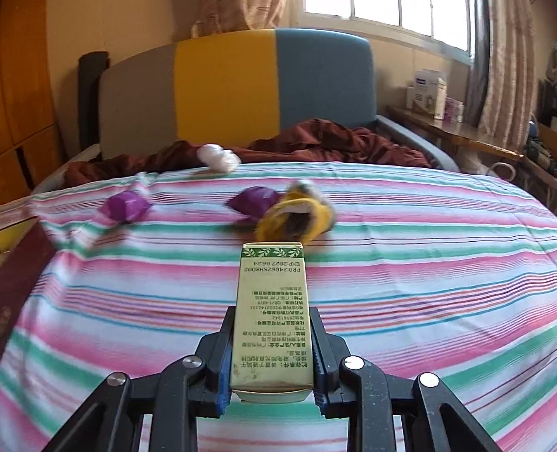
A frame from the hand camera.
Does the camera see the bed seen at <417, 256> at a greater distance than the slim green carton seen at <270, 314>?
Yep.
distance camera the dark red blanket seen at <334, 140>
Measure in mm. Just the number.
573
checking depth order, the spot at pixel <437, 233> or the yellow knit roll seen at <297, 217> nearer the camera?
yellow knit roll seen at <297, 217>
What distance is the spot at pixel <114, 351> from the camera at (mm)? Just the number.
133
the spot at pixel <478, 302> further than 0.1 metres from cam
Yep.
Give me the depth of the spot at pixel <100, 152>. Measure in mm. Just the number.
853
